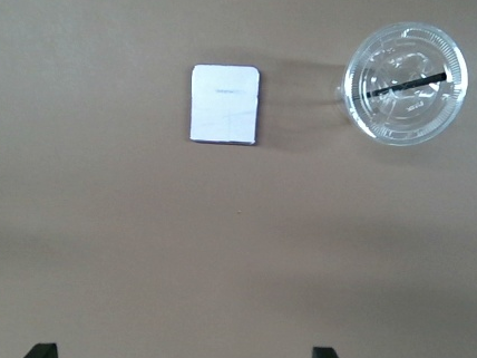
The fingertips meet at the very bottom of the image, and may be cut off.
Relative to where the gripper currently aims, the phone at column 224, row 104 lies 2.2 cm right and 13.1 cm up.
